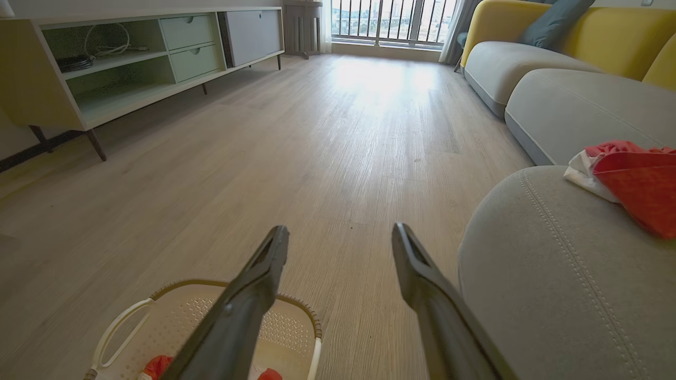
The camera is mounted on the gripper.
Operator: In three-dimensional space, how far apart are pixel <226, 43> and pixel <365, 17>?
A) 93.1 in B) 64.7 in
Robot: A) 93.1 in
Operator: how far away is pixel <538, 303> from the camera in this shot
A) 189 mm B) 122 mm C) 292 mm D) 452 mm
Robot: C) 292 mm
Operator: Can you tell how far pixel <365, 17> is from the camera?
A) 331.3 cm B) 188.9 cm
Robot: A) 331.3 cm
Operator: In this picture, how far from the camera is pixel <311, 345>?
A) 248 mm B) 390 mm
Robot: B) 390 mm
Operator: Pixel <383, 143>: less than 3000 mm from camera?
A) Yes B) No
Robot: A) Yes
